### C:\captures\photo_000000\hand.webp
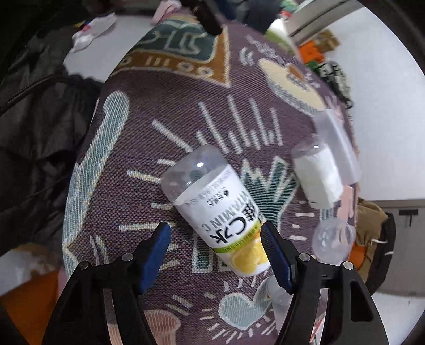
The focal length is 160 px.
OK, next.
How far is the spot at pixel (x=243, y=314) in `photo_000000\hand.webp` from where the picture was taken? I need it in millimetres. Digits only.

195

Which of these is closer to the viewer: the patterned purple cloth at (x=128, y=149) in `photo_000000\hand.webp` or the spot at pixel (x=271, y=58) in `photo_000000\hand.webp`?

patterned purple cloth at (x=128, y=149) in `photo_000000\hand.webp`

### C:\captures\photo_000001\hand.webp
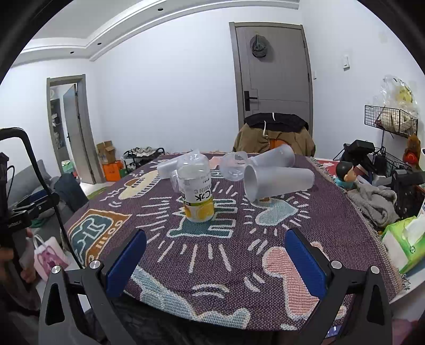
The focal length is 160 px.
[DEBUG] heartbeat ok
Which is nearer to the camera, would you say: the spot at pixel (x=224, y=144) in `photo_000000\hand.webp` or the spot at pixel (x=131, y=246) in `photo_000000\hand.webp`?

spot at pixel (x=131, y=246) in `photo_000000\hand.webp`

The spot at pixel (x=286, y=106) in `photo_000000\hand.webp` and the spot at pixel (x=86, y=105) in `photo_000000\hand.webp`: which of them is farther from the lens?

spot at pixel (x=286, y=106) in `photo_000000\hand.webp`

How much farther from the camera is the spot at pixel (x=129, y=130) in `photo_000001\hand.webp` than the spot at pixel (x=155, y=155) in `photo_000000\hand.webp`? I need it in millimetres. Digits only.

2027

